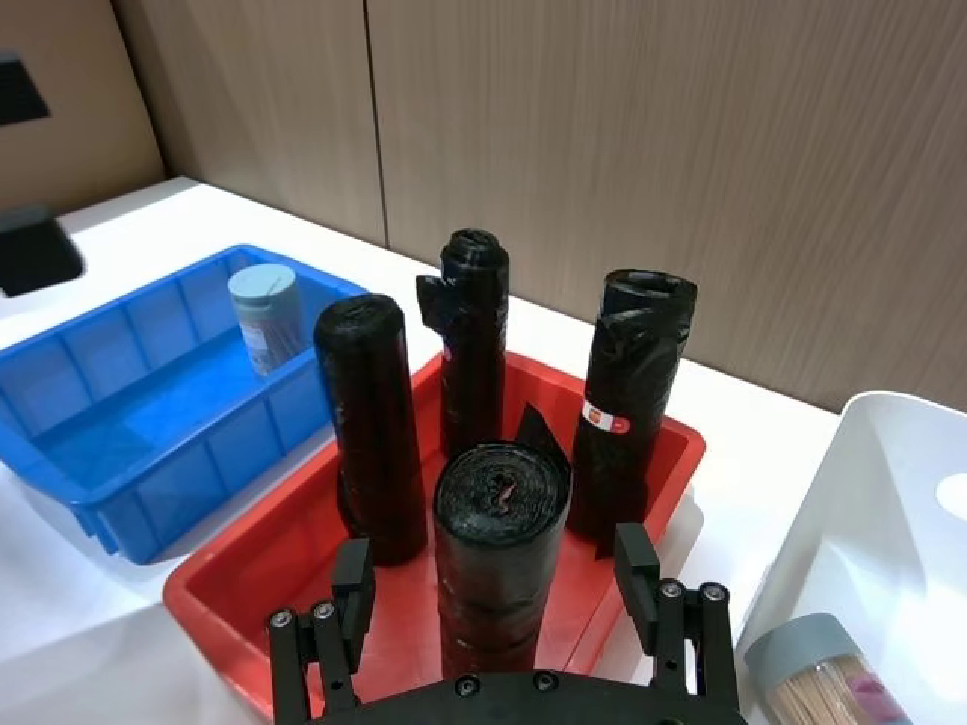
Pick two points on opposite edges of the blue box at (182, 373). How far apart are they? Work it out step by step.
Real size ≈ 24.3 cm
Opposite edges: (34, 487), (317, 271)
Size in pixels = √((317 - 34)² + (487 - 271)²) = 356 px
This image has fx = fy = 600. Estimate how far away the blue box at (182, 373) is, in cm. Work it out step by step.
Distance from the camera = focal length × real size / size in pixels = 600 × 24.3 / 356 = 41.0 cm
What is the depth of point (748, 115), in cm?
39.5
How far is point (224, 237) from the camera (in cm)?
68.4
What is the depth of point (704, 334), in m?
0.499
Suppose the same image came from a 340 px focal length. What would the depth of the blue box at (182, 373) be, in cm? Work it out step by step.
Distance from the camera = focal length × real size / size in pixels = 340 × 24.3 / 356 = 23.2 cm
